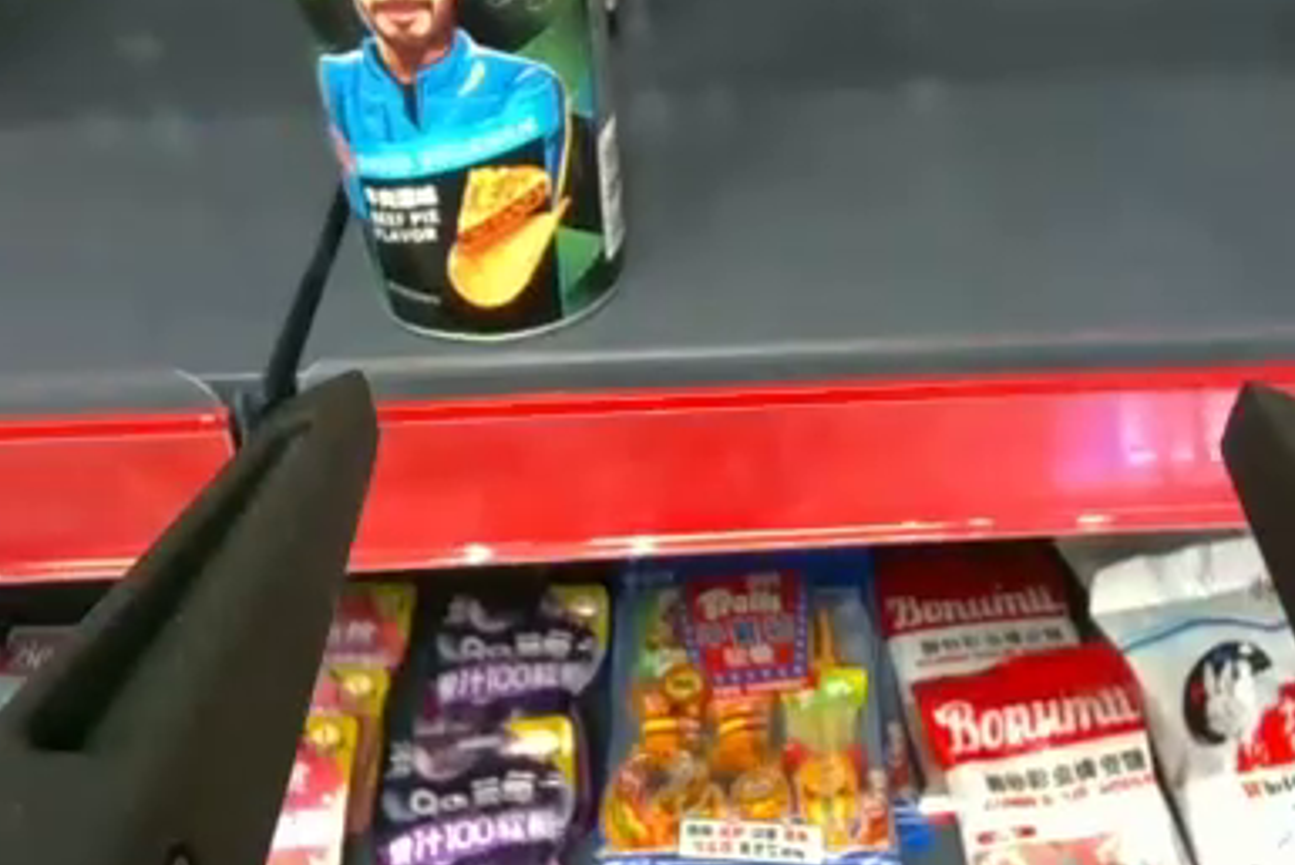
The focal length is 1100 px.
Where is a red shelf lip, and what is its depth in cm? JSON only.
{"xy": [671, 469], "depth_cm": 26.3}
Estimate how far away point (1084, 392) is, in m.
0.260
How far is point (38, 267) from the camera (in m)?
0.300
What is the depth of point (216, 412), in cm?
26.3
